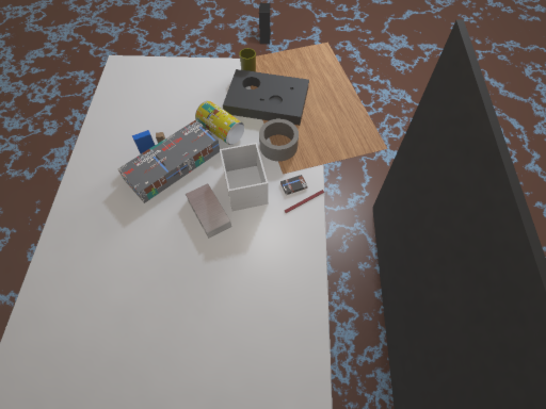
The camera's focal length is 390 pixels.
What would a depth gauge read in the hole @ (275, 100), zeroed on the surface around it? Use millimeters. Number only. 6
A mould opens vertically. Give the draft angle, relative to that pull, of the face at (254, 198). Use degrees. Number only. 0
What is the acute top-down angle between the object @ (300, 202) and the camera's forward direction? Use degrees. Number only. 58
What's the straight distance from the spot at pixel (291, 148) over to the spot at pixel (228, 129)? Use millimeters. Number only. 162
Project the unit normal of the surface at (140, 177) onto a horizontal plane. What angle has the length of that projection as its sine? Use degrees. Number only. 0
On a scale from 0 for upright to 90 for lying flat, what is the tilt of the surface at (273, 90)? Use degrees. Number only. 89
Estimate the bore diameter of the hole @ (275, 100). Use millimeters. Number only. 37
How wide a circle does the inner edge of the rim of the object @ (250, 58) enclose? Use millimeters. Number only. 41
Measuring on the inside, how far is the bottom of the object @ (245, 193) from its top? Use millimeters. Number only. 86
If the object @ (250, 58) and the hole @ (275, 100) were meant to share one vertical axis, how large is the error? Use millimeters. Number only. 166
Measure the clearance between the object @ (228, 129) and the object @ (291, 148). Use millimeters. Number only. 44
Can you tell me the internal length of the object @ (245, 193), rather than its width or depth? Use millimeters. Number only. 109
